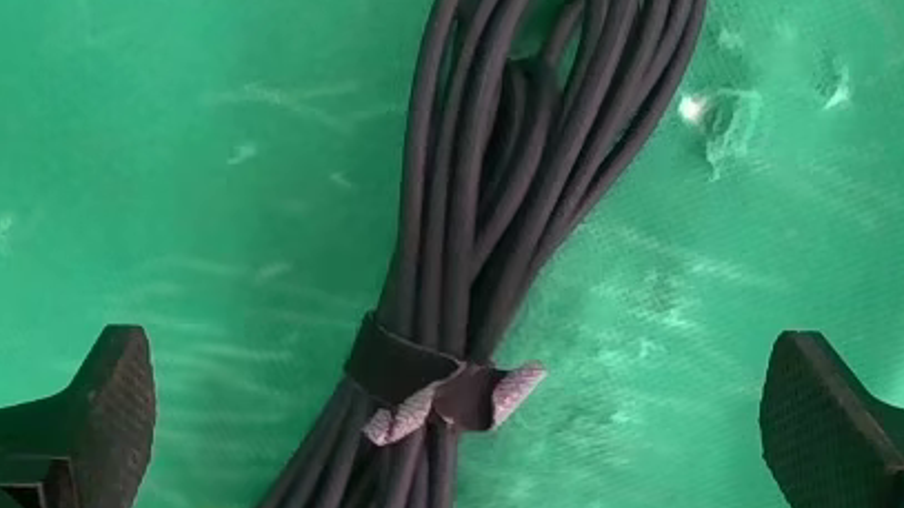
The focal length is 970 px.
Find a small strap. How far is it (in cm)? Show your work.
Location: (407, 376)
Edges: (346, 370), (505, 419)
Apparent size = sqrt((505 - 346)^2 + (419 - 370)^2) = 166 px
Real size ≈ 2.9 cm
Depth = focal length * real size / apparent size = 970 * 2.9 / 166 = 16.9 cm
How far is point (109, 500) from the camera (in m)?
0.132
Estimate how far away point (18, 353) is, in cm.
19.0
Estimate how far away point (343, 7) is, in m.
0.178
